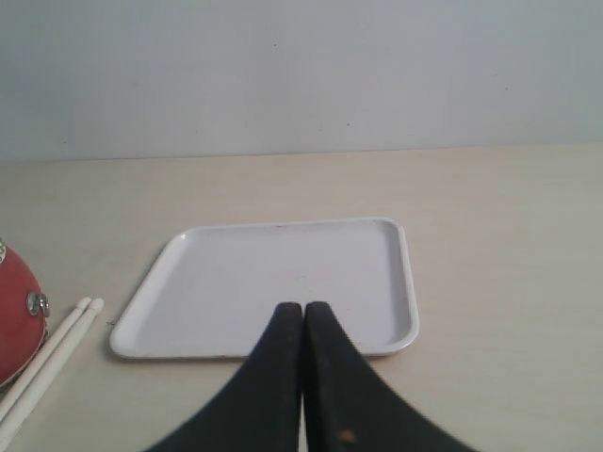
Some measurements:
Is my hand over to the right of the drum at pixel (24, 305)? Answer: Yes
one word, left or right: which side of the drum at pixel (24, 305) is the tray at pixel (203, 303) on in the picture? Answer: right
